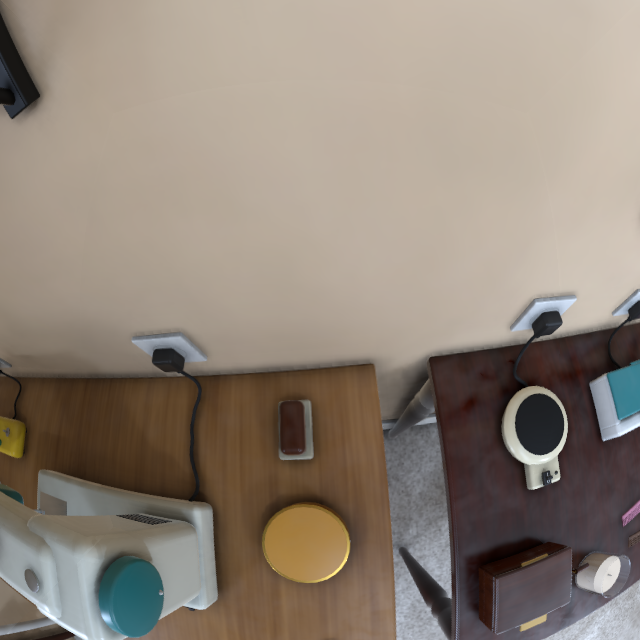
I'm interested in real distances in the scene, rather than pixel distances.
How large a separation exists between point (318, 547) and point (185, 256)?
0.38m

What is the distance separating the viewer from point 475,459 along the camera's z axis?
15.22 inches

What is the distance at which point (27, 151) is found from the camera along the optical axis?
0.387 feet

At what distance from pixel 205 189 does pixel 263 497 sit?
40.8cm

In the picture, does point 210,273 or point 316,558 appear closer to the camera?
point 210,273

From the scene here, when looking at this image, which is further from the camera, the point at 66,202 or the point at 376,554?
the point at 376,554

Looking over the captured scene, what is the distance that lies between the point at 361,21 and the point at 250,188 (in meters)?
0.13

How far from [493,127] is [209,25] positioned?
0.17 meters

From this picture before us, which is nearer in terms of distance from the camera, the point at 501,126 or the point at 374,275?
the point at 501,126

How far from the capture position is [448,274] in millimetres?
285

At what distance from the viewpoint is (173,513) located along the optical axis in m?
0.33

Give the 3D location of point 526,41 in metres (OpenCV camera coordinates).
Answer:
(0.113, -0.152, 0.089)

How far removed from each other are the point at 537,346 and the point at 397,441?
2.559 ft

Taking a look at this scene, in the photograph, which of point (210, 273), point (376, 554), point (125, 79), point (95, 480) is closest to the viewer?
point (125, 79)

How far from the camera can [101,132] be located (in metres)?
0.13

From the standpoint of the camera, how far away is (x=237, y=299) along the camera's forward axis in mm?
305

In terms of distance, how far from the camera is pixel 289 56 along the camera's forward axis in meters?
0.11

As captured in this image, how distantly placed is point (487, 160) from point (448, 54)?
8.2 cm

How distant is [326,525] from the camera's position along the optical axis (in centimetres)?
34.3

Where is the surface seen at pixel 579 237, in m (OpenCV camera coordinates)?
(0.268, -0.085, 0.228)

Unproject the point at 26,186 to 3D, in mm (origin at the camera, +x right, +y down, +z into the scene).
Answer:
(-225, -102, 141)

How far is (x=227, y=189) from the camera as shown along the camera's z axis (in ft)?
0.61

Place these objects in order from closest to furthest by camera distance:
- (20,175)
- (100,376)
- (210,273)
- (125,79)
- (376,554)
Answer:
(125,79) < (20,175) < (210,273) < (376,554) < (100,376)
